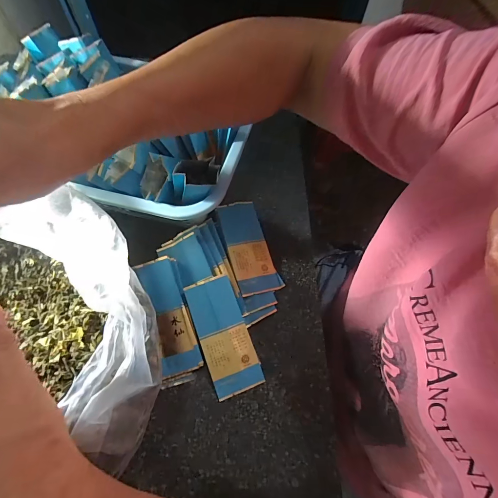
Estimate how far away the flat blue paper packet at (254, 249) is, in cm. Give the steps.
Edges: (229, 204), (264, 292)
Real span ≈ 12.6 cm
Apparent span = sqrt((264 - 229)^2 + (292 - 204)^2) = 95 px
Focal length ≈ 300 px
Distance = focal length * real span / apparent span = 300 * 12.6 / 95 = 39.8 cm
